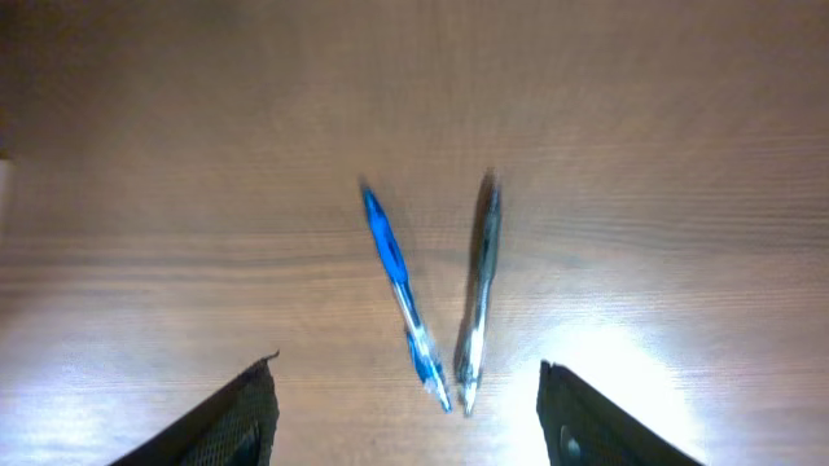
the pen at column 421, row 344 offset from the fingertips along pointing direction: 133 millimeters
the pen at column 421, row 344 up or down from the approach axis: down
